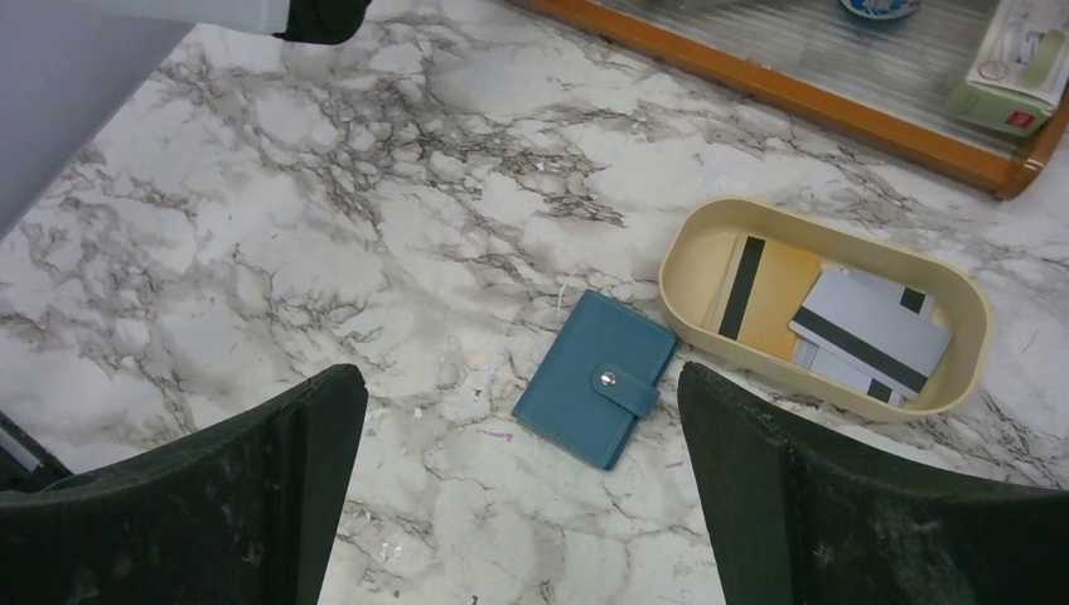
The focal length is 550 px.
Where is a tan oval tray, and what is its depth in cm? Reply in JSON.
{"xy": [725, 219], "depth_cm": 39.0}
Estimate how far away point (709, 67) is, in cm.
45.1
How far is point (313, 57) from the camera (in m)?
0.56
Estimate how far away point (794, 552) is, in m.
0.08
